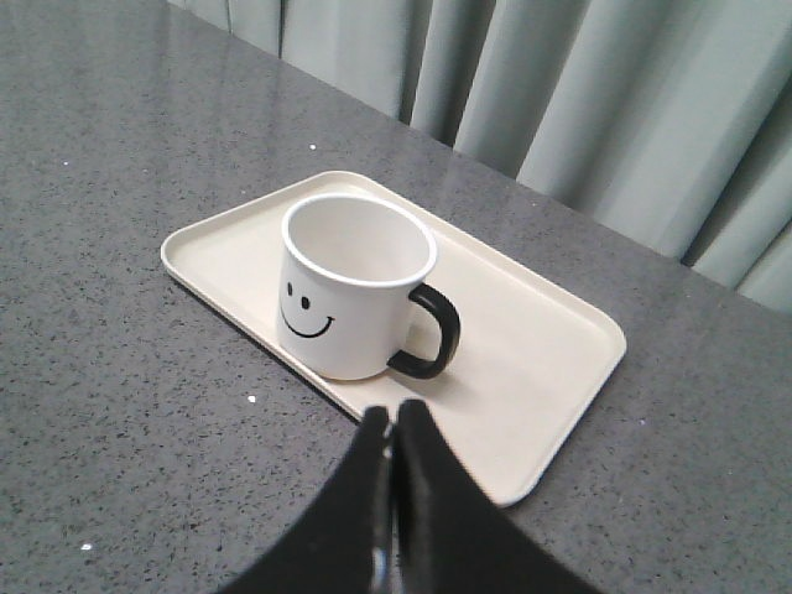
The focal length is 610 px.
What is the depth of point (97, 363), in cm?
36.2
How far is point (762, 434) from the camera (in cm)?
43.0
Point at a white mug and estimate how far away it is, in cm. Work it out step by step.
Pixel: (359, 254)
Edge pixels: (368, 197), (368, 375)
Apparent size = 375 - 197 = 178 px
Actual size ≈ 11.3 cm
Distance = focal length · actual size / apparent size = 610 · 11.3 / 178 = 38.7 cm
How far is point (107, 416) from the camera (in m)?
0.336
